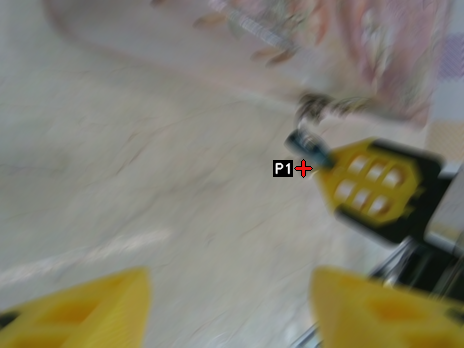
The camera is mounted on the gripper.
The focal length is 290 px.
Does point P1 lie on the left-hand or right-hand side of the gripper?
right
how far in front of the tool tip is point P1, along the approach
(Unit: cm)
about 17.4 centimeters
